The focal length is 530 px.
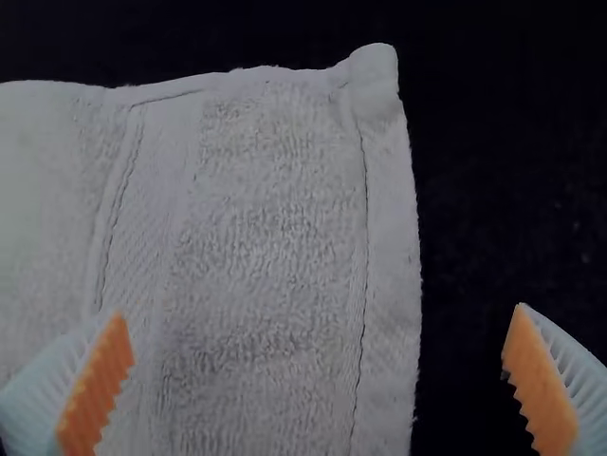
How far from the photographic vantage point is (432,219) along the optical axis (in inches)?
5.05

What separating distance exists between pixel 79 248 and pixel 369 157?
0.291ft

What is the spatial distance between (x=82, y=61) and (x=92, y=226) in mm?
76

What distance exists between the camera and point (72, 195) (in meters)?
0.151

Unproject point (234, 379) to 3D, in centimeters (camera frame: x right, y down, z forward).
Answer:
(-1.8, 3.4, 12.2)

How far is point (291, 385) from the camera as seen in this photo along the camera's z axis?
120 millimetres

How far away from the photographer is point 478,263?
122 mm

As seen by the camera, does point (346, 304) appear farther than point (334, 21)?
No

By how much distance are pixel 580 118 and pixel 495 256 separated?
0.053 meters

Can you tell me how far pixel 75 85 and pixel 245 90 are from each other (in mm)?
72

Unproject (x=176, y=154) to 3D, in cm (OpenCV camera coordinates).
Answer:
(-3.9, -2.4, 14.9)

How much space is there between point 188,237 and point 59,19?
13.9 centimetres

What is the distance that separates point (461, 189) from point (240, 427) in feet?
0.266

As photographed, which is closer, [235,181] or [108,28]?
[235,181]

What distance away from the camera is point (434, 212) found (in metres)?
0.129

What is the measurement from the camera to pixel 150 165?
0.490 feet

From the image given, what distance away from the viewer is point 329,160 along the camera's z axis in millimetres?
138

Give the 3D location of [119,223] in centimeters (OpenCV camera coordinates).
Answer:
(-5.5, -0.4, 14.4)

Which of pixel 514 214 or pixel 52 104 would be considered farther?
pixel 52 104

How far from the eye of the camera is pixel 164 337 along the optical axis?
129mm

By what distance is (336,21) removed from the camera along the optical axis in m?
0.158
